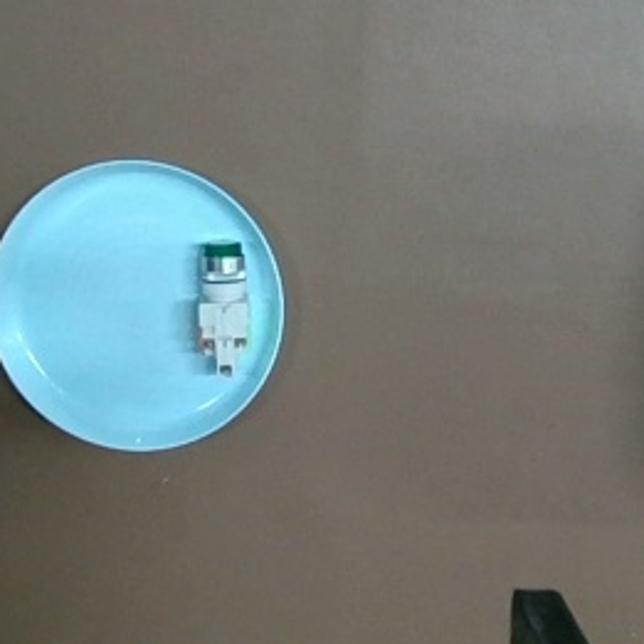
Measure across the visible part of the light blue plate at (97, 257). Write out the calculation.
Real span ≈ 18.4 cm
Opposite edges: (135, 161), (135, 450)
Span in pixels = 450 − 161 = 289 px
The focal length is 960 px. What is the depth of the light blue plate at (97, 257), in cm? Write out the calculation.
Depth = focal length × real span / span in pixels = 960 × 18.4 / 289 = 61.1 cm
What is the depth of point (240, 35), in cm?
58.6
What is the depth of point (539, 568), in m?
0.637
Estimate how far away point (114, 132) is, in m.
0.597
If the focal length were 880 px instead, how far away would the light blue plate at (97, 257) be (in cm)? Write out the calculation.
Depth = focal length × real span / span in pixels = 880 × 18.4 / 289 = 56.0 cm
